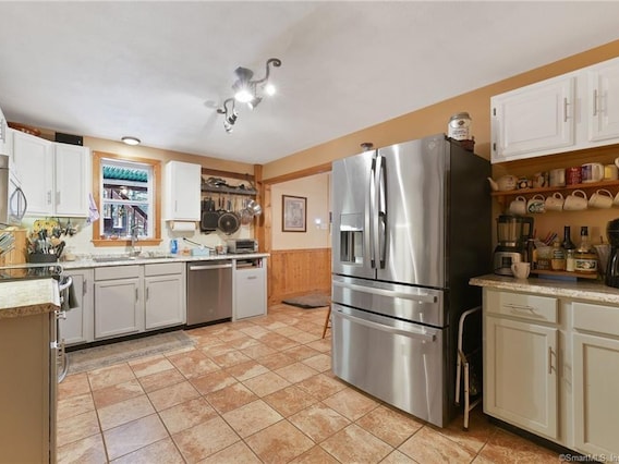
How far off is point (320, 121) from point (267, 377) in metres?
2.48

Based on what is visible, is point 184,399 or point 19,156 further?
point 19,156

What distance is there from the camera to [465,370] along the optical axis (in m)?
1.88

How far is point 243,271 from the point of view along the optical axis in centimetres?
422

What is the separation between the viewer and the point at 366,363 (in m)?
2.23

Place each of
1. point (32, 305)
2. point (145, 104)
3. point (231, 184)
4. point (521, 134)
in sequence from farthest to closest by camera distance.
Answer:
point (231, 184) → point (145, 104) → point (521, 134) → point (32, 305)

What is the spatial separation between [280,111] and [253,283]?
2.46 meters

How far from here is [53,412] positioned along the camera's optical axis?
1.25 meters

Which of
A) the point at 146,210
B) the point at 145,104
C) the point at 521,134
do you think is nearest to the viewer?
the point at 521,134

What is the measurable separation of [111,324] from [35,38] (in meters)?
2.65

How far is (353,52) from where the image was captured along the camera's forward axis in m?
1.92

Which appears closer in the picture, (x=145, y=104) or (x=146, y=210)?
(x=145, y=104)

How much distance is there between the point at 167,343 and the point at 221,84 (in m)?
2.71

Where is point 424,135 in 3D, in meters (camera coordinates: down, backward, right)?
(-0.88, -2.75, 1.04)

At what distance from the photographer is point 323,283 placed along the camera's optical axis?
621cm

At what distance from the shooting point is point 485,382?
6.25 ft

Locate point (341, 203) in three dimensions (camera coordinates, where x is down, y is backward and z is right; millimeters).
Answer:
(-235, -2444, 258)

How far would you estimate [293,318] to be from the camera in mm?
4281

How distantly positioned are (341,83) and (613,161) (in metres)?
1.81

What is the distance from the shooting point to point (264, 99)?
2.60m

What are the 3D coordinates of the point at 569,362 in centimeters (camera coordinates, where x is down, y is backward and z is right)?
(68, -160, 136)

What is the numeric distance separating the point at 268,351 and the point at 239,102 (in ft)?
7.97

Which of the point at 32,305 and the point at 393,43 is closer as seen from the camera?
the point at 32,305
